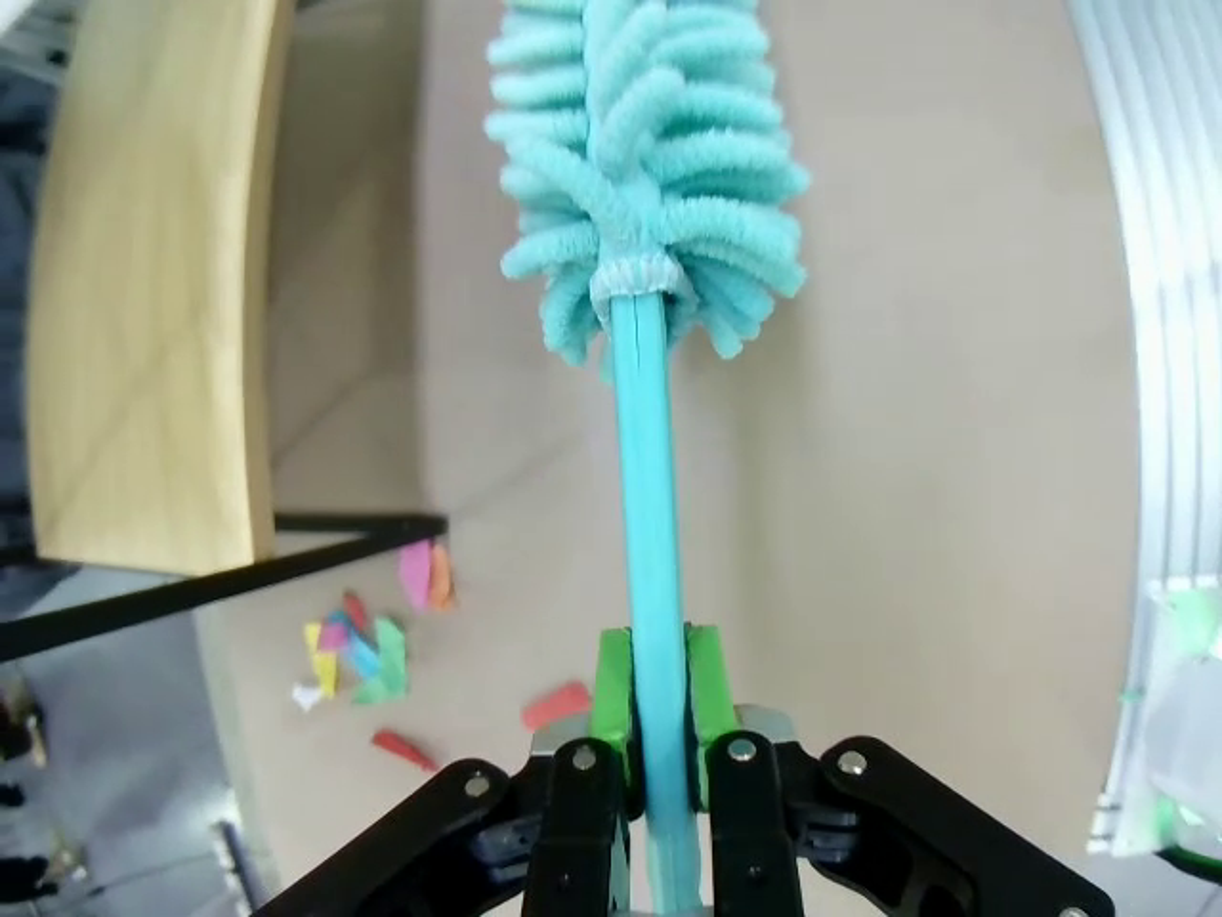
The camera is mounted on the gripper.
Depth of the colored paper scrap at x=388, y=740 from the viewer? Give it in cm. It's roughly 42.3 cm from the lens.
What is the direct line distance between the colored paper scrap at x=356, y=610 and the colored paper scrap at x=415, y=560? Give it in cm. I get 6.2 cm.
